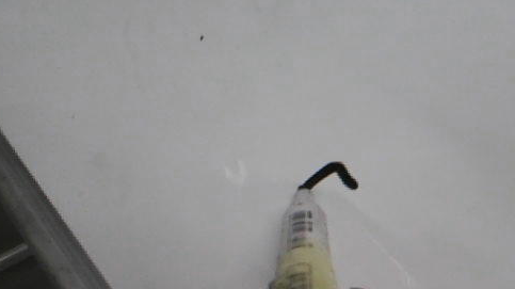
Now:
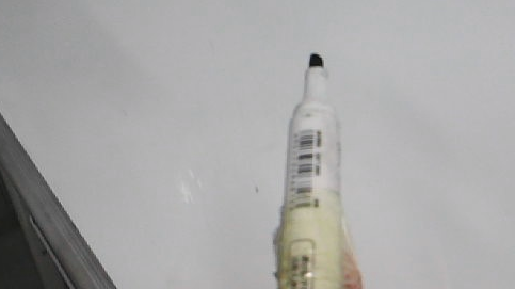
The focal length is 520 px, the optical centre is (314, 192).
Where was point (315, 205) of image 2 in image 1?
moved
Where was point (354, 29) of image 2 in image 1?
out of view
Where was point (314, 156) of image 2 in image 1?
moved
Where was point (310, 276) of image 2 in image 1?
moved
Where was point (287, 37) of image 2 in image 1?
out of view
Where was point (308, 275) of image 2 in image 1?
moved
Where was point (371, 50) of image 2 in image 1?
out of view
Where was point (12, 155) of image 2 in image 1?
out of view
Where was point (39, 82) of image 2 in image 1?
out of view
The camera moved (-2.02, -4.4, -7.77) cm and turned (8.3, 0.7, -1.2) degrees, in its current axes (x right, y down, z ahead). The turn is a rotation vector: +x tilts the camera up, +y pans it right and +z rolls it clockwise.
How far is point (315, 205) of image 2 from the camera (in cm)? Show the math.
Same point in image 1: it moved, so can't triangulate
Estimated depth ≈ 12.2 cm
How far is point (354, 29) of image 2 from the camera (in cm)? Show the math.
Same point in image 1: out of view, so can't triangulate
Estimated depth ≈ 32.8 cm
